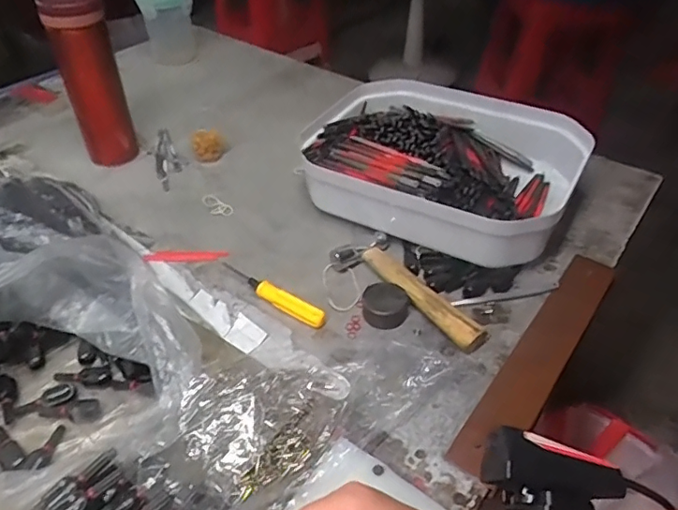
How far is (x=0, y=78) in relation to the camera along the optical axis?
87.78 inches

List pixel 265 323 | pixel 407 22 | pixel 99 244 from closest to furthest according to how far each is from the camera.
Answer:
pixel 99 244
pixel 265 323
pixel 407 22

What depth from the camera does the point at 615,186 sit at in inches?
23.90

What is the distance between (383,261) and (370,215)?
0.06 m

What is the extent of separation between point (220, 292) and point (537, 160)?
383 mm

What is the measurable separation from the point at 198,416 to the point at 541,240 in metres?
0.32

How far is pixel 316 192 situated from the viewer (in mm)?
564

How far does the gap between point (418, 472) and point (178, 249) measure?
31.9cm

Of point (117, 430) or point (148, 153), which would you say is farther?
point (148, 153)

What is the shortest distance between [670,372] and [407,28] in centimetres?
179.2

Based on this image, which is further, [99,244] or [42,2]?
[42,2]

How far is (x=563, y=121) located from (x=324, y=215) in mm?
276

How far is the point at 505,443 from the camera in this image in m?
0.29

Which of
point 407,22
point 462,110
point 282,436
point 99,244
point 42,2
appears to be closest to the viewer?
point 282,436

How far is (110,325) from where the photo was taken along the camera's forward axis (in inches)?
16.93

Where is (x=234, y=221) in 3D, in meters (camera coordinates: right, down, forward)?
(-0.112, -0.036, 0.583)

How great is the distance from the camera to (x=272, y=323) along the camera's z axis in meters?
0.47

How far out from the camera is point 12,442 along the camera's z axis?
0.39m

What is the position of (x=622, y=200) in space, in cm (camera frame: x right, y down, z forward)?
(31.0, -6.0, 59.5)

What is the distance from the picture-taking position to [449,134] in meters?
0.63

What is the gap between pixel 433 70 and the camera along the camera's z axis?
2516 millimetres

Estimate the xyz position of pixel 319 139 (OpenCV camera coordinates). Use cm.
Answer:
(-2.1, -12.5, 58.9)

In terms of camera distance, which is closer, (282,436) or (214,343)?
(282,436)
